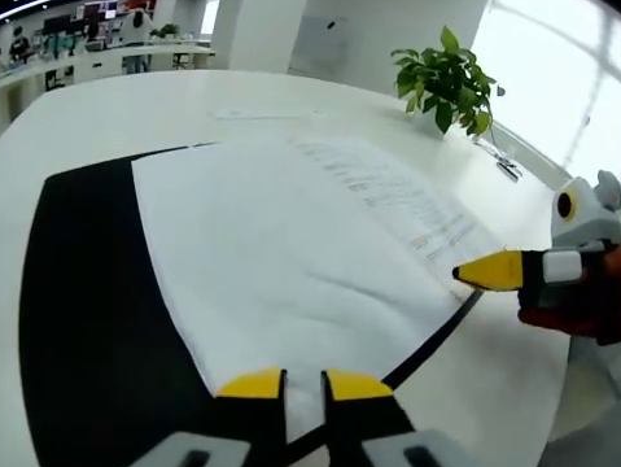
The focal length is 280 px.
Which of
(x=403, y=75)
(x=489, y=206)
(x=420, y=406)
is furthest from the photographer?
(x=403, y=75)

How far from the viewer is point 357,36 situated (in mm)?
2441

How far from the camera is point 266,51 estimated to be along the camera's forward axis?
7.758 ft

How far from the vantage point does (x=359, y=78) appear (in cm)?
263.2

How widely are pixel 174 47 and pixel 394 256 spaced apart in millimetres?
2767

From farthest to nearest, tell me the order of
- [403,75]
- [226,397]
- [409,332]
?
[403,75] → [409,332] → [226,397]

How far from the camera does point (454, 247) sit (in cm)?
25.5

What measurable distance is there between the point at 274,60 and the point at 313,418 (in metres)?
3.106

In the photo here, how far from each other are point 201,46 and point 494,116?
15.586ft

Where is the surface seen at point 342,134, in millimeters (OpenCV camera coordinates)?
(60, -181, 474)

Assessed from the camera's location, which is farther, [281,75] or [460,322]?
[281,75]

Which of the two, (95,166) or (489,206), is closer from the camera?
(95,166)

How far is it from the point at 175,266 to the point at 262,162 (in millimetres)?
165

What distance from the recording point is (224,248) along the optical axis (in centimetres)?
18.6

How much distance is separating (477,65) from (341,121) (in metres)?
0.616

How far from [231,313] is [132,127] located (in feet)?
1.110

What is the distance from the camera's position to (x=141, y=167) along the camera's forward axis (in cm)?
24.1

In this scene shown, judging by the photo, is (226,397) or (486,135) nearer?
(226,397)

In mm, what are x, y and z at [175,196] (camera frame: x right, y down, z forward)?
(-117, -33, 217)

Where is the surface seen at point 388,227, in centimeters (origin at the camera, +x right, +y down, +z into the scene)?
(7.3, -0.6, 24.8)

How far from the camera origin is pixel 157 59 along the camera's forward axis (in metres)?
3.337

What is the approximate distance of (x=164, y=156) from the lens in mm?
265

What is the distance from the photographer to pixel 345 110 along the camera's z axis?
656 millimetres
